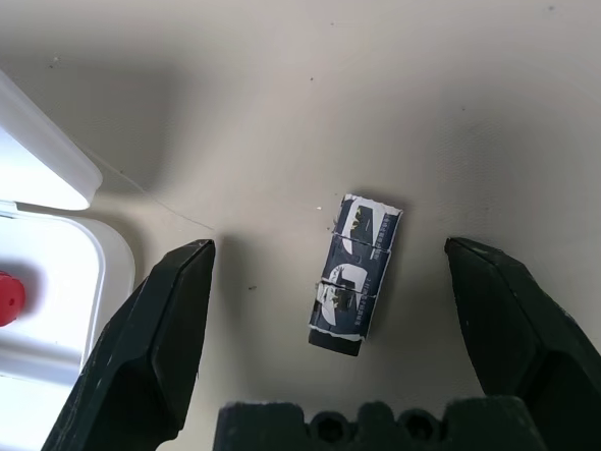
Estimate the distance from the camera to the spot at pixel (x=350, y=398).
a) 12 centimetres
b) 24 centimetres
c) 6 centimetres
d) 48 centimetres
a) 12 centimetres
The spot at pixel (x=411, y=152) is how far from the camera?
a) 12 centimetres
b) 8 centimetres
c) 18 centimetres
a) 12 centimetres
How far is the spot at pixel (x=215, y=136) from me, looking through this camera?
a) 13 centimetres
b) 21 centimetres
a) 13 centimetres
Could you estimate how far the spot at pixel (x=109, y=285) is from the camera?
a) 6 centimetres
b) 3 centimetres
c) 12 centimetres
c) 12 centimetres
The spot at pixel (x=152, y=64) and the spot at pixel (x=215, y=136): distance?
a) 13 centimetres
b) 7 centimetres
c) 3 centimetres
c) 3 centimetres
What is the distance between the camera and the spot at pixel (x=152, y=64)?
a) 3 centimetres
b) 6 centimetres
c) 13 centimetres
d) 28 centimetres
c) 13 centimetres
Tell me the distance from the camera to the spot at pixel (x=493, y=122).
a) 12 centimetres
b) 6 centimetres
a) 12 centimetres
